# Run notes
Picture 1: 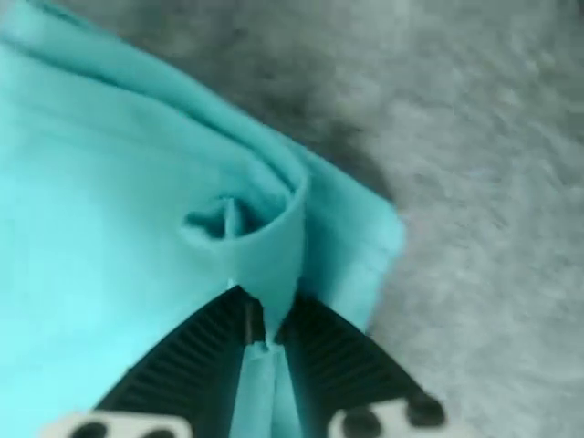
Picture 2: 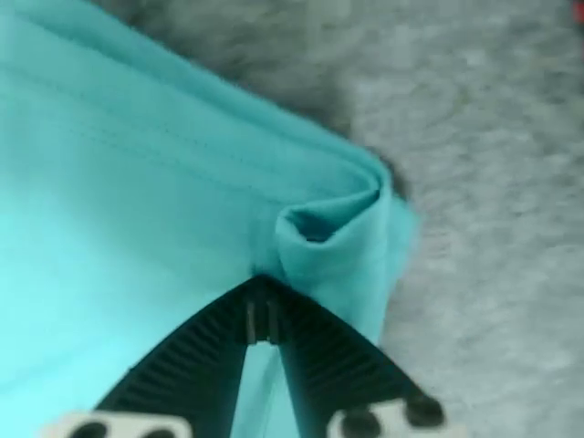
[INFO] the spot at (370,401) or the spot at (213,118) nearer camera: the spot at (370,401)
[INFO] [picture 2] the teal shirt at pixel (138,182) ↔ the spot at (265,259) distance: 0.048 meters
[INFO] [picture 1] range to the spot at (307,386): 0.090 meters
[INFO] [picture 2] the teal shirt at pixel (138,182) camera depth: 0.130 meters
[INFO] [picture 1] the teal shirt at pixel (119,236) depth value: 0.139 meters
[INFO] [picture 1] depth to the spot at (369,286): 0.144 meters
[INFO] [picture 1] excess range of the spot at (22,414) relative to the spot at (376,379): 0.067 meters
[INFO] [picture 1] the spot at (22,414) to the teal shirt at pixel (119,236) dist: 0.082 meters
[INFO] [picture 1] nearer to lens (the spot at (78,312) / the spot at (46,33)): the spot at (46,33)
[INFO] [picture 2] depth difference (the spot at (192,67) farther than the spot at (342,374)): 0.033 meters
